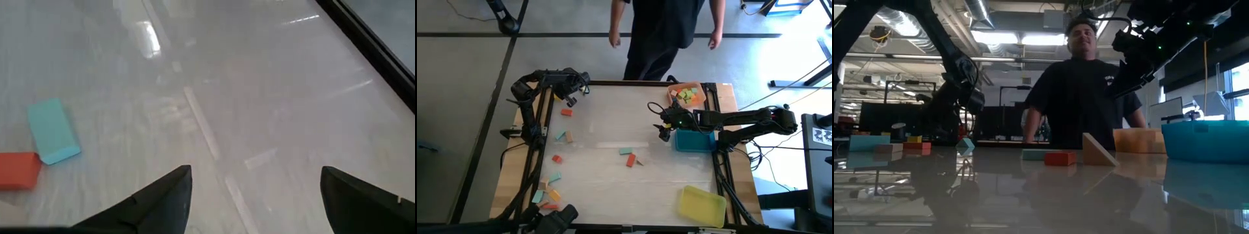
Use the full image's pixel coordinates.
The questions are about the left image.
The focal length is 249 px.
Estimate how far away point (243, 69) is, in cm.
31.0
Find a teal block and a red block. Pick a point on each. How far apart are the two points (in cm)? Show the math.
Teal block: pixel (53, 131), depth ≈ 22.8 cm
Red block: pixel (10, 170), depth ≈ 20.8 cm
Offset in the image plane ≈ 4.0 cm
Depth offset = 22.8 - 20.8 = 2.0 cm
Straight-line distance = √(offset in the image plane² + depth offset²) = √(4.0² + 2.0²) = 4.5 cm
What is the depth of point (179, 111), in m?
0.270
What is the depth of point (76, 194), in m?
0.218
